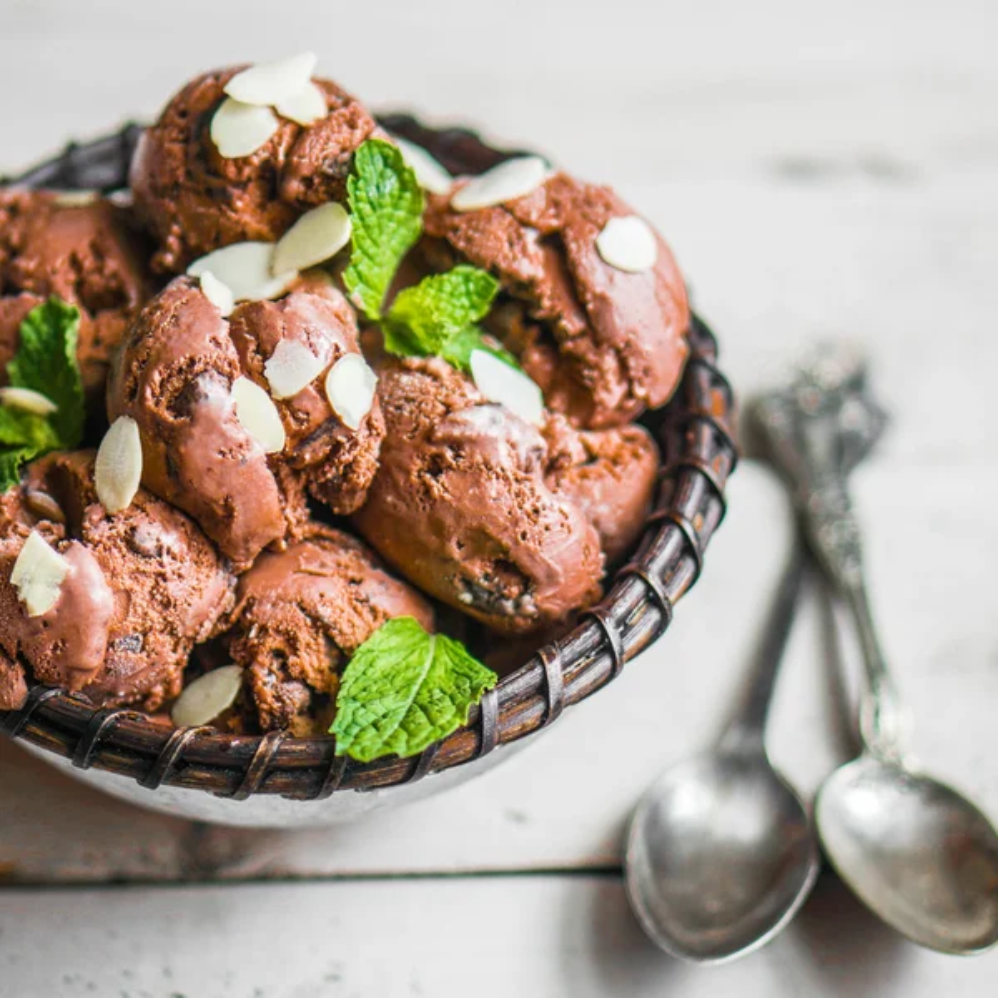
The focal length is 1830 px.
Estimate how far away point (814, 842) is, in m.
0.334
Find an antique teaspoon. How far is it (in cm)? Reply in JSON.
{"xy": [734, 800], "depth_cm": 33.7}
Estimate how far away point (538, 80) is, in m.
0.456
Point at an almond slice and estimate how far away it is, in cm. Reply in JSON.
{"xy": [245, 271], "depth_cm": 30.3}
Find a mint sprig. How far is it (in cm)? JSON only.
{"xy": [383, 255], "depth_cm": 30.8}
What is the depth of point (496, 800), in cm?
34.2
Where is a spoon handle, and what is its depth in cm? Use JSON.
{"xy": [824, 504], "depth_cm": 37.5}
